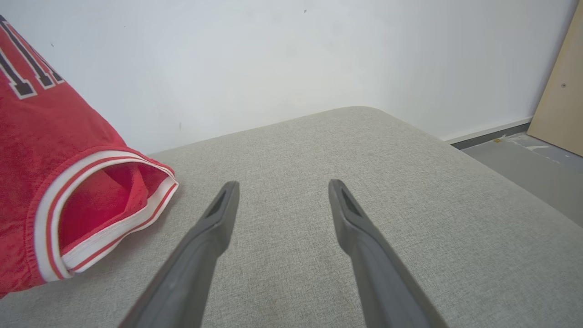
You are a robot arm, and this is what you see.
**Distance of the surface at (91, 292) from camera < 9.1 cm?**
No

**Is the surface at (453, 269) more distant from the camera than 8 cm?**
Yes

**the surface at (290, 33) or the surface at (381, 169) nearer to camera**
The surface at (381, 169)

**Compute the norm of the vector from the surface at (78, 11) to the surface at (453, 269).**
Roughly 76.4 cm

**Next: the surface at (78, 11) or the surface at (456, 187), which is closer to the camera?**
The surface at (456, 187)

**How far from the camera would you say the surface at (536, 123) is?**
Roughly 83.1 cm

